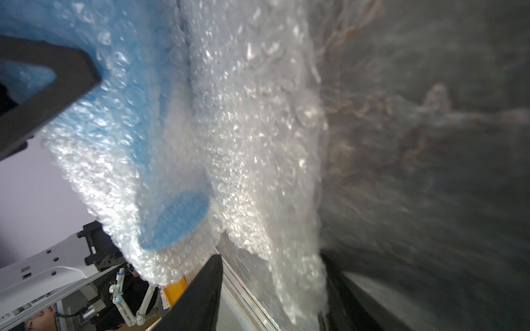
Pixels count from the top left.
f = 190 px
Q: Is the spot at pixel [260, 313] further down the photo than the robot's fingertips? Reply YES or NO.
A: YES
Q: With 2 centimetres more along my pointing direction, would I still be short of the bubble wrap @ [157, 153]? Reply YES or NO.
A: YES
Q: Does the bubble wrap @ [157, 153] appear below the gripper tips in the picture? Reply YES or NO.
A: NO
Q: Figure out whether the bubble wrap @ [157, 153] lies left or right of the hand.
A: left
